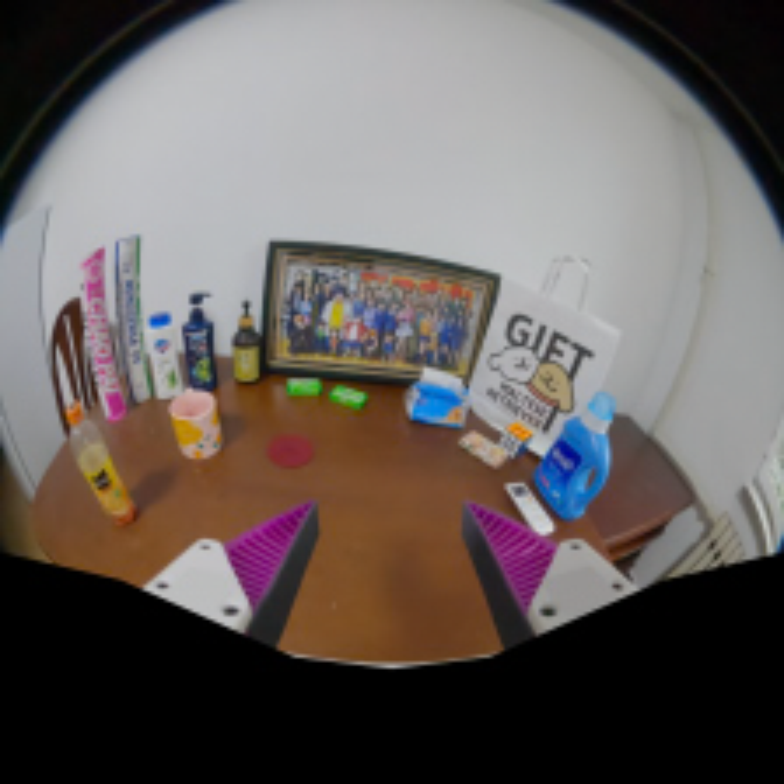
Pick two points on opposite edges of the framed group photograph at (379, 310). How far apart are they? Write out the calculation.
Actual size ~ 33.4 cm
Edge pixels: (372, 378), (385, 253)
Apparent size = sqrt((385 - 372)**2 + (378 - 253)**2) = 126 px
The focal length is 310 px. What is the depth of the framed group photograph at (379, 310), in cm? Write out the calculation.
Depth = focal length * actual size / apparent size = 310 * 33.4 / 126 = 82.2 cm
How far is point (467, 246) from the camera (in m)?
0.770
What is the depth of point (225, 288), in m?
0.738
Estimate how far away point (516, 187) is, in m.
0.686
